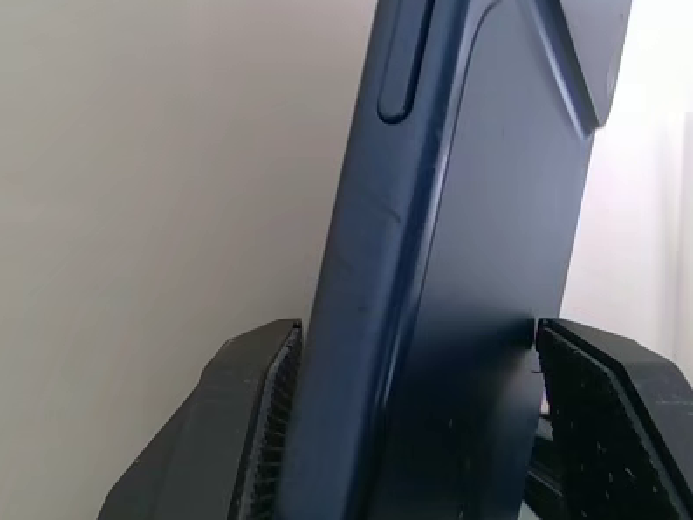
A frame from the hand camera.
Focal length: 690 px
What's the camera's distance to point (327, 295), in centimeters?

6.9

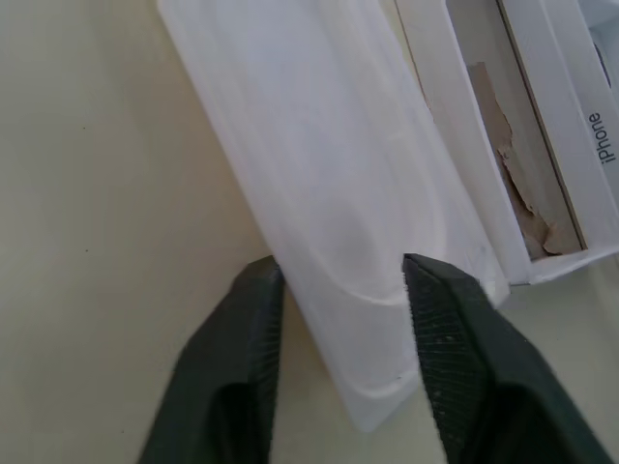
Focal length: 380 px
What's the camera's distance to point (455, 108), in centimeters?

15.8

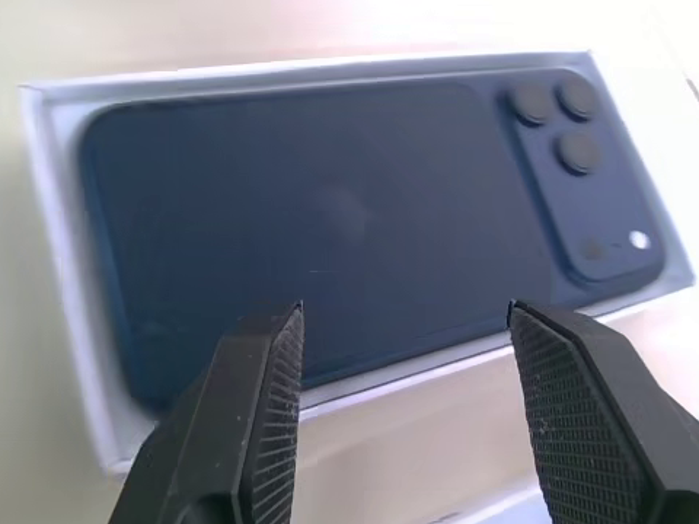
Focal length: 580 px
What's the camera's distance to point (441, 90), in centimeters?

15.4

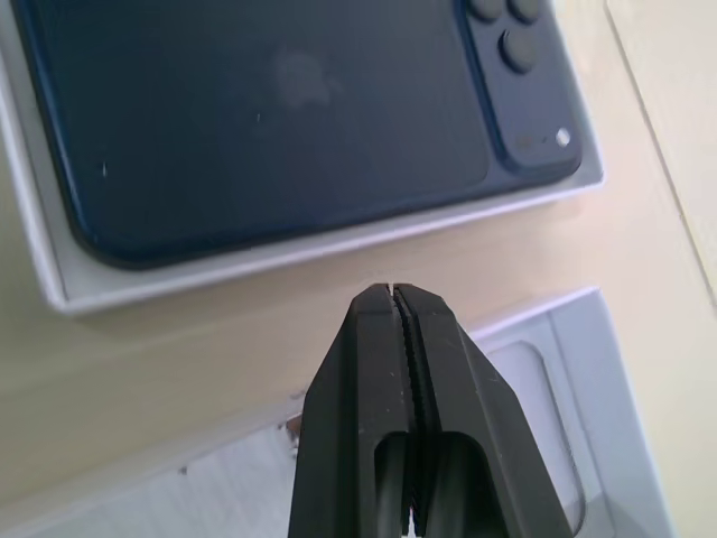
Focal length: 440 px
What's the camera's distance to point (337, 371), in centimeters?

6.9

